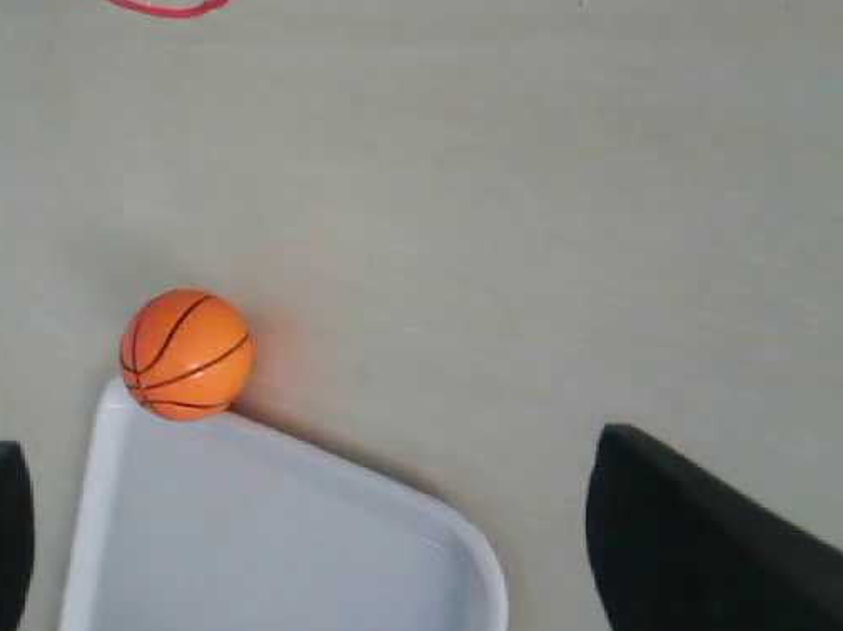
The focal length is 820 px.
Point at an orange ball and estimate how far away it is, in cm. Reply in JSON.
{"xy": [186, 351], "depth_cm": 32.5}
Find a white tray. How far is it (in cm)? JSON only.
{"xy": [279, 576], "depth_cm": 35.0}
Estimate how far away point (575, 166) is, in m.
0.27
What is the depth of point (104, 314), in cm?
47.3
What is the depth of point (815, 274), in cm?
22.1
